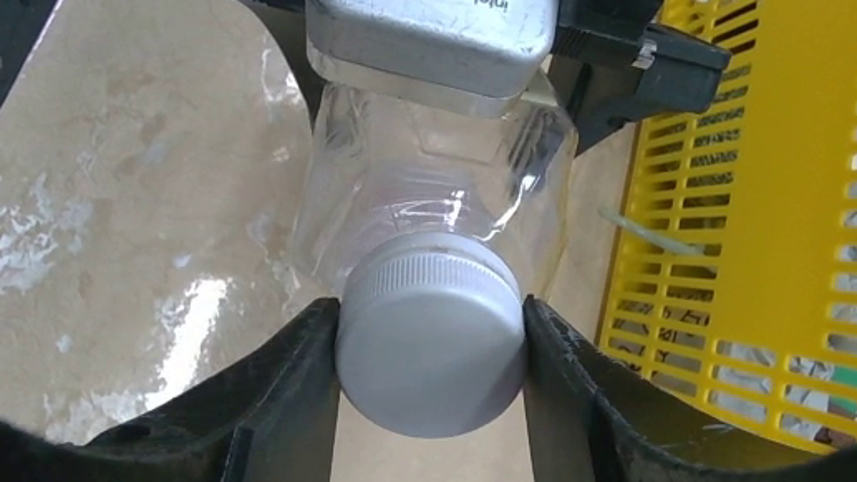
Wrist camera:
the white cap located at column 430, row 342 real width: 3.7 cm
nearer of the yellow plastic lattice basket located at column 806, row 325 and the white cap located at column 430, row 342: the white cap
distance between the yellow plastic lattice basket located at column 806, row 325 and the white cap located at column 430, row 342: 28.9 cm
